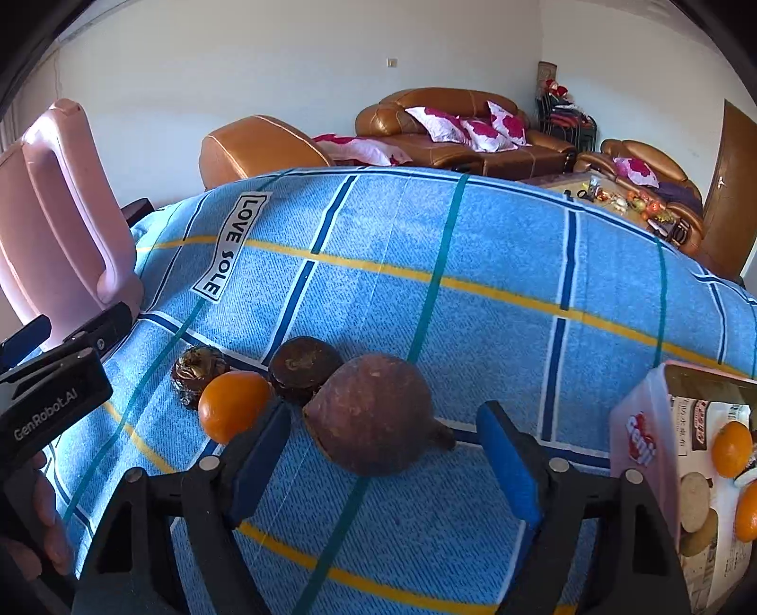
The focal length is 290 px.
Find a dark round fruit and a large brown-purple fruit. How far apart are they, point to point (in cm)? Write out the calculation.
Dark round fruit: pixel (303, 364), depth ≈ 13.3 cm
Large brown-purple fruit: pixel (374, 412), depth ≈ 9.4 cm
Offset in the image plane ≈ 3.6 cm
Depth offset = 13.3 − 9.4 = 3.9 cm
Total distance = √(offset in the image plane² + depth offset²) = √(3.6² + 3.9²) = 5.3 cm
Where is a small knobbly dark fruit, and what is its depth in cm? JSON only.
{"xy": [197, 374], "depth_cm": 13.1}
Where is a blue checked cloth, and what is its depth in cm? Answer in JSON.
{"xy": [473, 246], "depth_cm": 16.1}
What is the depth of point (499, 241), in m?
0.16
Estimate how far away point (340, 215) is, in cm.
18.3
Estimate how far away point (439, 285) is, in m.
0.16
